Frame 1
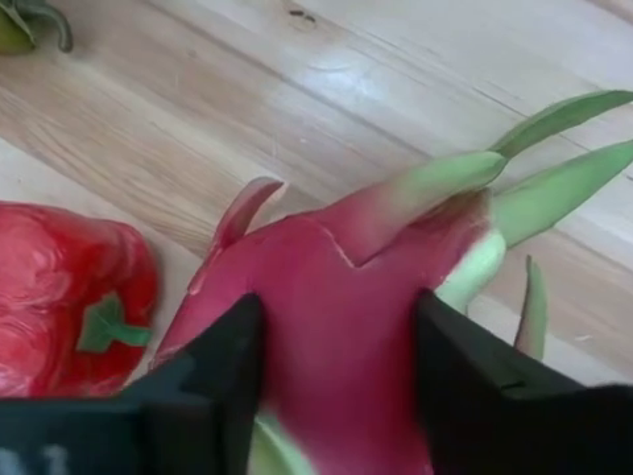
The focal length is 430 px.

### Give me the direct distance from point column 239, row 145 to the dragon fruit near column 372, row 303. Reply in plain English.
I'd say 9.9 cm.

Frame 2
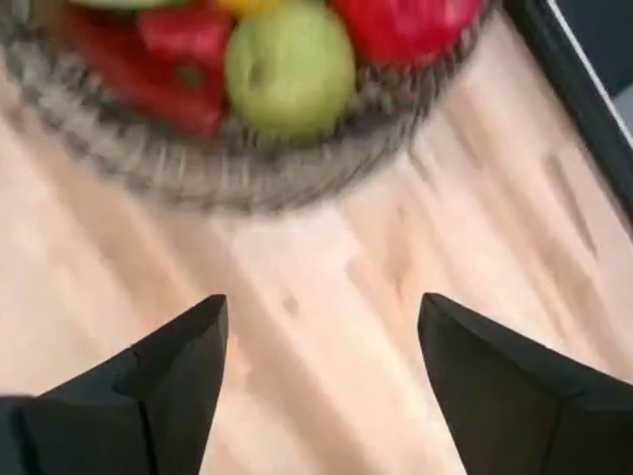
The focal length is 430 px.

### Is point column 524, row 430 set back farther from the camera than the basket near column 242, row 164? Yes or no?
no

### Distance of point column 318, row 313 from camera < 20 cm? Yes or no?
no

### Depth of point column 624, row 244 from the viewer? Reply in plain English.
Roughly 41.3 cm from the viewpoint.

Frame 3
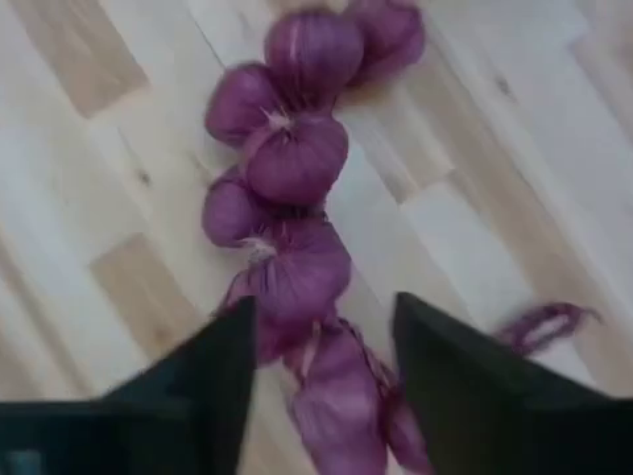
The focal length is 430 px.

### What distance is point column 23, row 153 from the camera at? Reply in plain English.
Approximately 25.9 cm.

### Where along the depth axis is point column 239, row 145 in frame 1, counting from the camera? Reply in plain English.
About 16.7 cm.

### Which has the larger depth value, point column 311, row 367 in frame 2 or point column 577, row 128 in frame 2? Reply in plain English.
That's point column 577, row 128 in frame 2.

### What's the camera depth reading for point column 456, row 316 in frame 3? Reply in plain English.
28.6 cm.

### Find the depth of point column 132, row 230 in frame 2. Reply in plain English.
The camera is 32.8 cm from point column 132, row 230 in frame 2.

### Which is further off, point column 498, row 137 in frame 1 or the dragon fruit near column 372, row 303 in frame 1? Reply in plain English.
That's point column 498, row 137 in frame 1.

